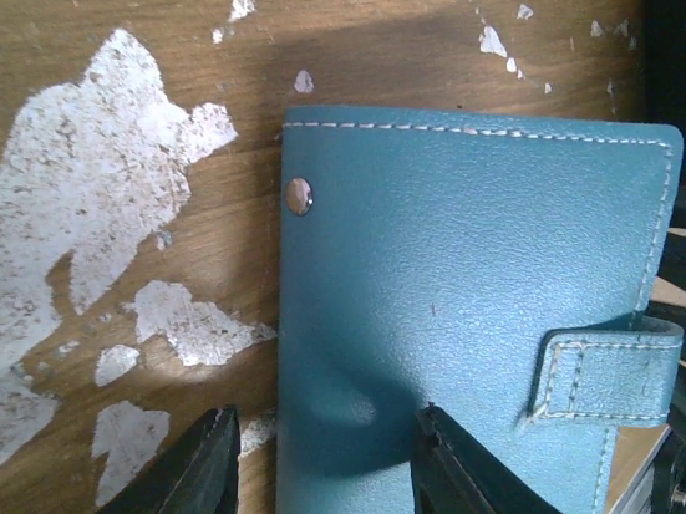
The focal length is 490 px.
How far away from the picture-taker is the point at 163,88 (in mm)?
79

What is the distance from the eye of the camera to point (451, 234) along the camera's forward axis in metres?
0.090

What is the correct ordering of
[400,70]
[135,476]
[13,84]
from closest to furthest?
[13,84] < [135,476] < [400,70]

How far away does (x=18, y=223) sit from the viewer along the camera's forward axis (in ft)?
0.222

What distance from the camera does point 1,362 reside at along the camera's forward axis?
0.069m

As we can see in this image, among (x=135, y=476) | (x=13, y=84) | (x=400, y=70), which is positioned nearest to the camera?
(x=13, y=84)

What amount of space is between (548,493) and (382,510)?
0.041 meters

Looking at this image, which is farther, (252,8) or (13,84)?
(252,8)

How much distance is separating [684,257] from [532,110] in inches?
2.63

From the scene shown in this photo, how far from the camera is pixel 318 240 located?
8.7 cm

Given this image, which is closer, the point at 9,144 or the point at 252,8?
the point at 9,144

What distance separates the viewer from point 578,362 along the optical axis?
0.338 ft

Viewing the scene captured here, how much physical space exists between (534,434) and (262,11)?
4.02 inches

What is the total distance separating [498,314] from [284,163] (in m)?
0.050

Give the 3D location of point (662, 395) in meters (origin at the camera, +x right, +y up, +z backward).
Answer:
(0.070, -0.030, -0.109)

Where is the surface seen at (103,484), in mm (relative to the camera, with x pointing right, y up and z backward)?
(-42, -40, -82)

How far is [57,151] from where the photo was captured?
0.229ft

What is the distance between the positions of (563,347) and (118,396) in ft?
0.282

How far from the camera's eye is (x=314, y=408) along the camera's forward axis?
0.094m

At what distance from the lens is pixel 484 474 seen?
6.6 cm

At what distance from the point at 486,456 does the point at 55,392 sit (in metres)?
0.067

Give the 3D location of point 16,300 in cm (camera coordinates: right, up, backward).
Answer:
(-4.8, -0.6, -6.9)

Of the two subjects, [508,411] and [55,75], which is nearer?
[55,75]
